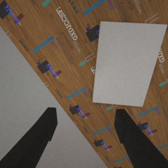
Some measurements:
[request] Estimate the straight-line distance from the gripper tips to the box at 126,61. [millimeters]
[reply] 180
